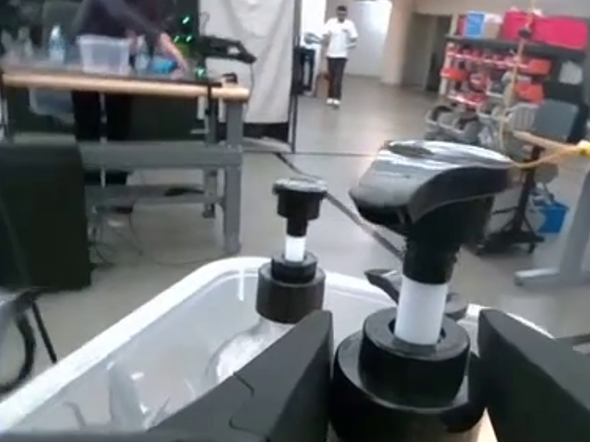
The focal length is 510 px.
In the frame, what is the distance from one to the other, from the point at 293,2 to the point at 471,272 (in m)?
3.089

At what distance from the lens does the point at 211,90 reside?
2338mm

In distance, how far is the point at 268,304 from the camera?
23.5 centimetres

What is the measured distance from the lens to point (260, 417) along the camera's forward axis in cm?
6.3

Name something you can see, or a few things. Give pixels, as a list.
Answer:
- clear spray bottle [425, 209]

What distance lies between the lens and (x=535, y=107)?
2.612 meters

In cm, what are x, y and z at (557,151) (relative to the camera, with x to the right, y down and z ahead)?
(129.5, -34.4, 238.0)

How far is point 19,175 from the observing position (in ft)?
6.715

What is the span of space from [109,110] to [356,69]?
3.355m

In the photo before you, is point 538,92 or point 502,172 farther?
point 538,92

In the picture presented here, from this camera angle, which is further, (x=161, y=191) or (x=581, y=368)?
(x=161, y=191)

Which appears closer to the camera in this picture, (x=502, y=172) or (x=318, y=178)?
(x=502, y=172)

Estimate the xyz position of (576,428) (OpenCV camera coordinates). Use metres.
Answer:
(0.037, 0.027, 0.061)

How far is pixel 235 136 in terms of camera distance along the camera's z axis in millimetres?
2551

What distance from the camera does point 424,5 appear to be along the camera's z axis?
5.344m

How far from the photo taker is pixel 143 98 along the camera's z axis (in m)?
2.728

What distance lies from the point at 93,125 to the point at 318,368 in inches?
115.33

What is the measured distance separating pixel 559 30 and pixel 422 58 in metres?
2.952
